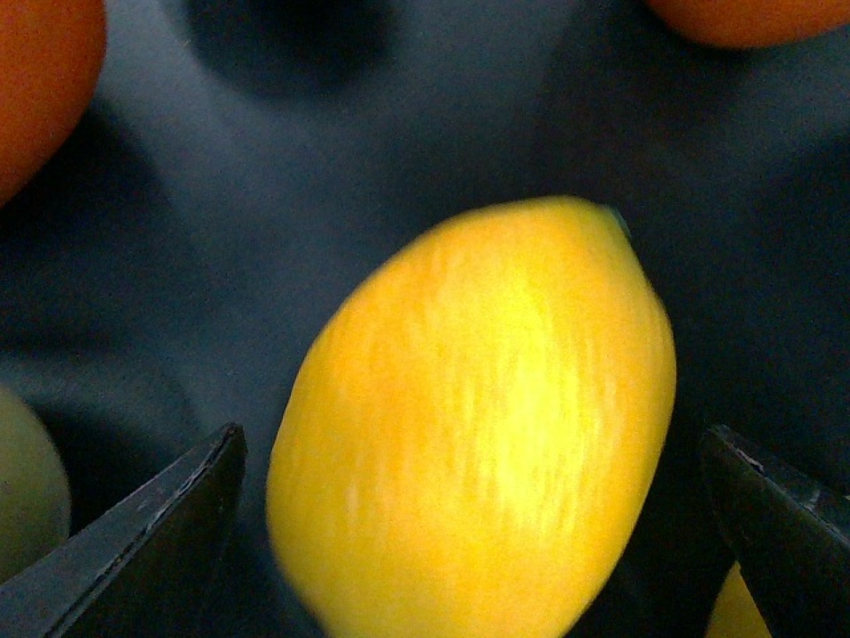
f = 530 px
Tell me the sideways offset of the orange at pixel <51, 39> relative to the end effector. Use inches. 3.1 to the left
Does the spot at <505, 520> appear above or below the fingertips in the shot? Below.
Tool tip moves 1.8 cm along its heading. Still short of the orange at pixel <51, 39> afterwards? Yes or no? Yes.
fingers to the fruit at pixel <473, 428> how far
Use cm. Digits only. 3.0
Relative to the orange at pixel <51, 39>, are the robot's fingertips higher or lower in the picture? Lower.
